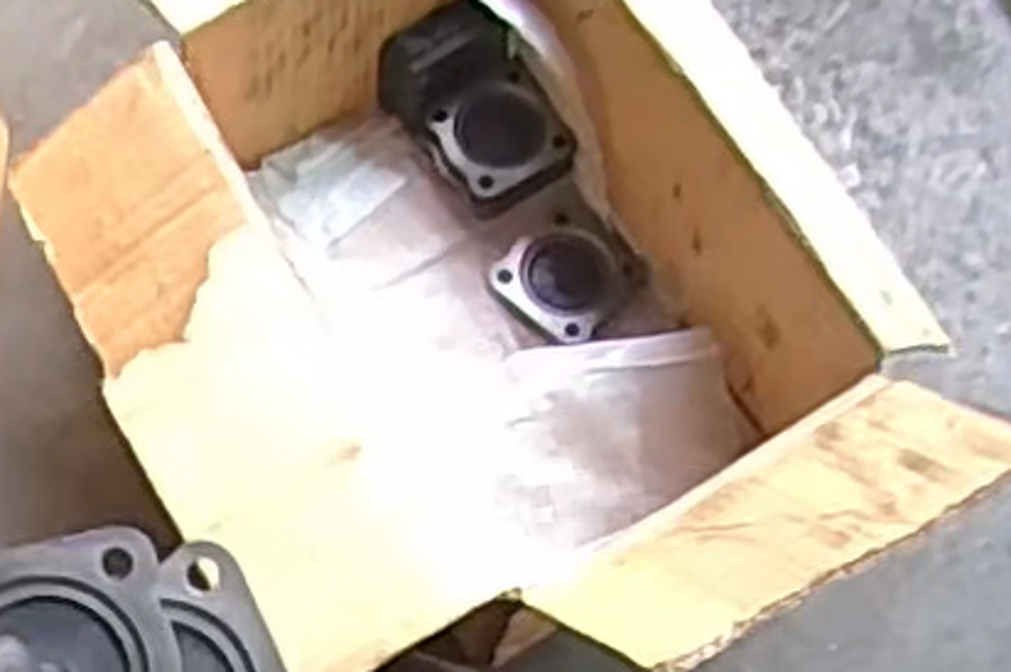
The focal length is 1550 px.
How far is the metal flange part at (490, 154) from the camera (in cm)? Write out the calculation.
Endpoints: (440, 172), (553, 108)
Actual size: about 7.3 cm
Size in the image = sqrt((553 - 440)^2 + (172 - 108)^2) = 130 px
Depth = focal length * actual size / size in the image = 1550 * 7.3 / 130 = 87.0 cm
